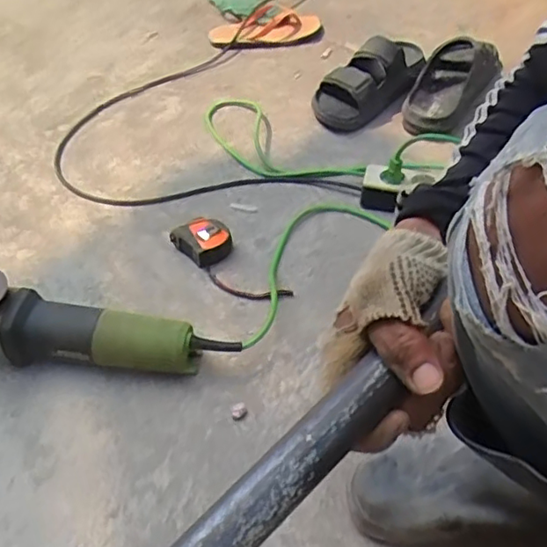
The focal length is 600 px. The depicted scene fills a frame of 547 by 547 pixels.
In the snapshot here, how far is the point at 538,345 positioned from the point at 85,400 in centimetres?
55.1

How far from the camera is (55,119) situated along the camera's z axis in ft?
3.42

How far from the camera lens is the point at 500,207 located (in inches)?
8.81

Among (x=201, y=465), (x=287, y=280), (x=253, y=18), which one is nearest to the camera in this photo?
(x=201, y=465)

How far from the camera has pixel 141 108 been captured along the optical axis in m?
1.07

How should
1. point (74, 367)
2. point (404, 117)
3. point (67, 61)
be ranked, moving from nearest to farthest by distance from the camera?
point (74, 367) → point (404, 117) → point (67, 61)

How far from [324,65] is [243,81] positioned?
0.18 metres

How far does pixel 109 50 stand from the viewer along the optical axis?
1.19 meters

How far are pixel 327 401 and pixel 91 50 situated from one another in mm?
1083

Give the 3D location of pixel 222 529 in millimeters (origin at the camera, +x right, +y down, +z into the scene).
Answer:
(-24, 119, 278)

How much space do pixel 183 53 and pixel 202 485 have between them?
0.87 meters

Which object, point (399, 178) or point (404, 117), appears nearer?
point (399, 178)

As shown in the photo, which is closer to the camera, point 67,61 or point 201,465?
point 201,465

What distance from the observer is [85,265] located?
2.638ft

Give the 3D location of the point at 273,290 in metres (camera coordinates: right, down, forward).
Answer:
(0.001, 0.022, 0.764)

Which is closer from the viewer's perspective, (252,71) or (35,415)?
(35,415)

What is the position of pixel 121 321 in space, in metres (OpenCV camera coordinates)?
(-0.166, 0.053, 0.664)

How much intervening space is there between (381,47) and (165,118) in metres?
0.39

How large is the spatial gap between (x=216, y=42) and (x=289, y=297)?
686 millimetres

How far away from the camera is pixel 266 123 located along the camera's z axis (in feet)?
3.38

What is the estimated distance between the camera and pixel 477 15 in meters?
1.25

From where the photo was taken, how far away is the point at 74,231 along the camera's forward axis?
867 millimetres

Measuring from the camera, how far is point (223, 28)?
1.24m
